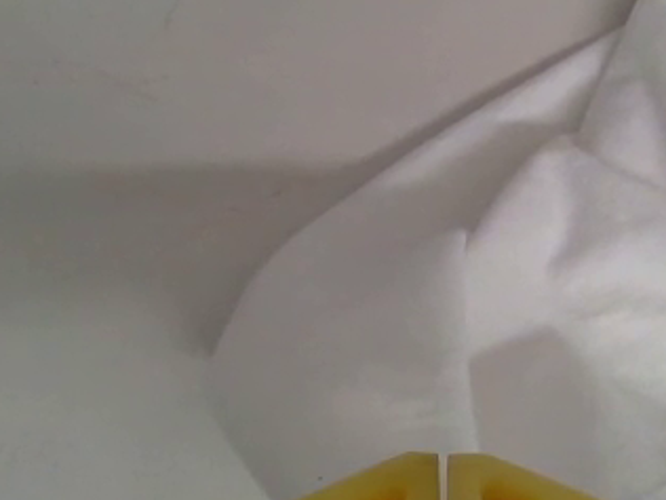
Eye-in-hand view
What's the depth to the spot at (131, 235)? (Unit: millimetres) No need to be exact.
Answer:
249 millimeters
How distant is the spot at (576, 344) from the spot at (437, 117)? (Unit: millimetres) No need to be exact.
Answer:
90 millimeters
What's the depth of the spot at (437, 117) in this frame? (Unit: millimetres) No need to be exact.
Answer:
273 millimeters
Camera-to-spot at (374, 70) range? (Unit: millimetres) No need to be exact.
Answer:
272 millimeters
Give the depth of the spot at (576, 344) relative to the camera. (Unit: millimetres) No need to be exact.
Answer:
228 millimeters
Tell me which of the spot at (26, 393) and the spot at (460, 475) sits nearer to the lens.
Answer:
the spot at (460, 475)
How far away from the viewer does the spot at (340, 100) sit? (Unit: millimetres) No need to be exact.
Answer:
268 millimeters
I need the actual distance from the spot at (131, 235) to the spot at (460, 475), not the on-screen one. (Unit: millimetres) No need to be exact.
Answer:
180 millimeters
